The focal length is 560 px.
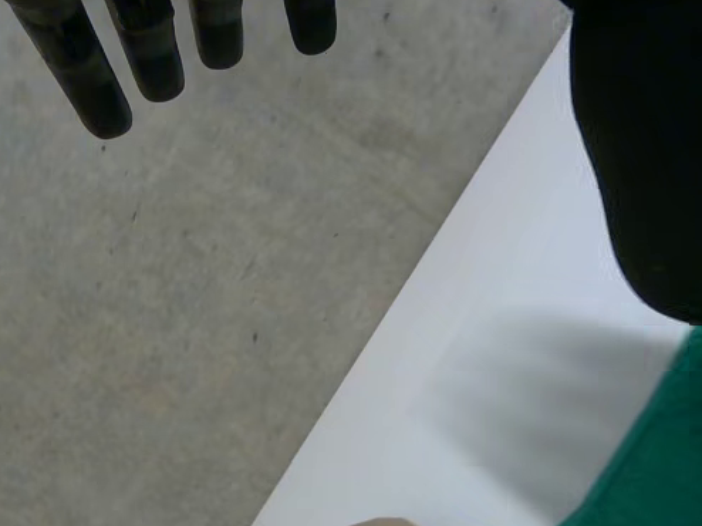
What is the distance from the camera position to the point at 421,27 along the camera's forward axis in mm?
575

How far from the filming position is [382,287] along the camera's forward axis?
1.897 feet

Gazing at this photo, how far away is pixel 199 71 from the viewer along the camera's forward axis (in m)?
0.526

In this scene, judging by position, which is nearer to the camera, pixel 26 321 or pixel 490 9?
pixel 26 321

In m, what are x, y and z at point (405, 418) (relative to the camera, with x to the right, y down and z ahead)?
(0.038, 0.109, 0.392)

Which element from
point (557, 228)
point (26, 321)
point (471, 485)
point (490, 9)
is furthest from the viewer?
point (490, 9)

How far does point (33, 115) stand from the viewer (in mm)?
494

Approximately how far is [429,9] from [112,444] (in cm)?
53.7

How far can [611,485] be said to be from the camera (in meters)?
0.214

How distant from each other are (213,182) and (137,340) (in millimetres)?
168

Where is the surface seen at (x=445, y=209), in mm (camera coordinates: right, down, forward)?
(98, -56, 590)

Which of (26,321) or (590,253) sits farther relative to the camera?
(26,321)

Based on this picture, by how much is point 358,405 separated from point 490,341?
17.6 cm

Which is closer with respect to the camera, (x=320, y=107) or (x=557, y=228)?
(x=557, y=228)

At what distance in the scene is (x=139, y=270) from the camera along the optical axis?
522 millimetres

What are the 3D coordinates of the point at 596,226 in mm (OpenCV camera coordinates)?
(141, -21, 327)

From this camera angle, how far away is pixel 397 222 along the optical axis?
57.9 centimetres

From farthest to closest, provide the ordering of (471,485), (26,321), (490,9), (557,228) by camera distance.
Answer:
(490,9) > (26,321) > (557,228) > (471,485)

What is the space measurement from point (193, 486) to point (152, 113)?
1.199 ft

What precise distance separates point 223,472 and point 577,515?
409 millimetres

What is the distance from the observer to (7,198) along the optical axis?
0.492 m

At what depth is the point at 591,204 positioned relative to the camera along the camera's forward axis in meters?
0.345

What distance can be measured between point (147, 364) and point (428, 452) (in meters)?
0.307
